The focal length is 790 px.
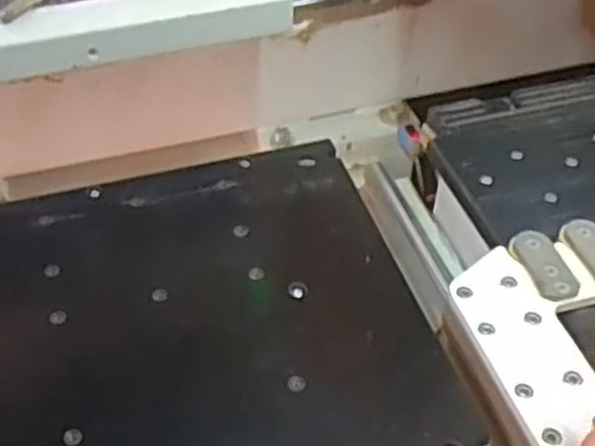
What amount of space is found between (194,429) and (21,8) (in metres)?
0.315

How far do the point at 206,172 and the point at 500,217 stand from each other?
23.1 cm

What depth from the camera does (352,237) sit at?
58.3cm

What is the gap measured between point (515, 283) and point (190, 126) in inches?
21.41

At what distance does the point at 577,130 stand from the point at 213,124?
458mm

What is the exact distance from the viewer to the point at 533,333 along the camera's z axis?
51.3 centimetres

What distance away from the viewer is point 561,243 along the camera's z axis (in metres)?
0.562

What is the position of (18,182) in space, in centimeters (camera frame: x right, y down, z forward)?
(-35.1, -5.1, 97.4)

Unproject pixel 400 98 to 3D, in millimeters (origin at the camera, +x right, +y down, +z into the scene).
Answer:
(124, -152, 999)

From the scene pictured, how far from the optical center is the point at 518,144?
2.171 feet

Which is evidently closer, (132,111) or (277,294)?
(277,294)

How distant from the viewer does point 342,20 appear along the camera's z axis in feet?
2.983

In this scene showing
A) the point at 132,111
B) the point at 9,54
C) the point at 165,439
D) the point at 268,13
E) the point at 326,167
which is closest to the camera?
the point at 165,439

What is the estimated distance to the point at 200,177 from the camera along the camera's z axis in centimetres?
64.2

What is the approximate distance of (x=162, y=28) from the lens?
1.856 feet

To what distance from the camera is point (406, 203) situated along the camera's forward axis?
27.08 inches

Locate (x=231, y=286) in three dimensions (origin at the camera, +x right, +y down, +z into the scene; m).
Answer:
(-0.047, 0.044, 0.547)

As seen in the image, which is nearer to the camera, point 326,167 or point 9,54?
point 9,54

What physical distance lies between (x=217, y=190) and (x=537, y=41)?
1.846 feet

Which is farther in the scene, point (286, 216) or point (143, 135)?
point (143, 135)

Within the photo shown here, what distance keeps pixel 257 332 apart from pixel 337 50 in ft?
1.639

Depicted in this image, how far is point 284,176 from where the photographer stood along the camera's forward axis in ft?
2.085

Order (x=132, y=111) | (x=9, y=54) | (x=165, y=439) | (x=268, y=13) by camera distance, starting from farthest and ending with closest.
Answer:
(x=132, y=111) → (x=268, y=13) → (x=9, y=54) → (x=165, y=439)
